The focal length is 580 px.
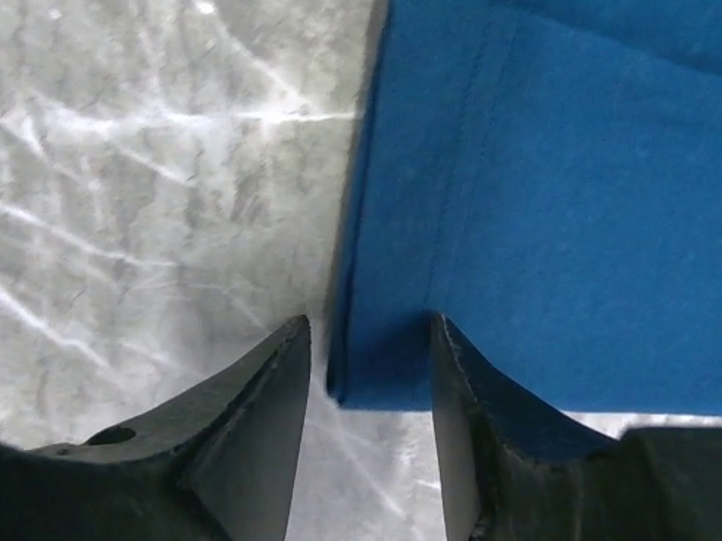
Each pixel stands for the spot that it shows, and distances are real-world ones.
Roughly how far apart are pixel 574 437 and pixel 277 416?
59 millimetres

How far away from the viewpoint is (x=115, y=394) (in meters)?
0.153

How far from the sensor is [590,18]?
124 millimetres

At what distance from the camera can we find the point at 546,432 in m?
0.076

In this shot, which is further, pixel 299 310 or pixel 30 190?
pixel 299 310

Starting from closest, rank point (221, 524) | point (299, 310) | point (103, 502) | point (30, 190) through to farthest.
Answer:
point (103, 502)
point (221, 524)
point (30, 190)
point (299, 310)

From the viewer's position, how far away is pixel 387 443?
0.569 feet

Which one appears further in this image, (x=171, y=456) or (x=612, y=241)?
(x=612, y=241)

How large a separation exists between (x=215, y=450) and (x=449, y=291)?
0.290 ft

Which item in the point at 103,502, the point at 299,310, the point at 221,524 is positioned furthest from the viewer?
the point at 299,310

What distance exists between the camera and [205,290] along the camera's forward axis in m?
0.144

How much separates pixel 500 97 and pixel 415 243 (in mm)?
40

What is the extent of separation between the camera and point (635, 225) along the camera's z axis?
150 millimetres

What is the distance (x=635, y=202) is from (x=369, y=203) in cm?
7.0

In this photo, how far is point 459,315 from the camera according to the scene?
15.4cm

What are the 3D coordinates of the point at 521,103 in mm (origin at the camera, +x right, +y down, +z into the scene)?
(37, -39, 131)

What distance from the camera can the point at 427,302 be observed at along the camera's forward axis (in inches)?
5.95

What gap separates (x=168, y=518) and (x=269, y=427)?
1.76 inches

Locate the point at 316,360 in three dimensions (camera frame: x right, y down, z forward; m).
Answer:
(-0.012, 0.024, 0.158)

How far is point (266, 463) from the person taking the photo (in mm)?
104

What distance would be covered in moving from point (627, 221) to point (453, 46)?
6.6cm

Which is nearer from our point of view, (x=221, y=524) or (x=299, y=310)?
(x=221, y=524)

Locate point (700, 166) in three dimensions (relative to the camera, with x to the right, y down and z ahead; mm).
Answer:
(89, -27, 146)
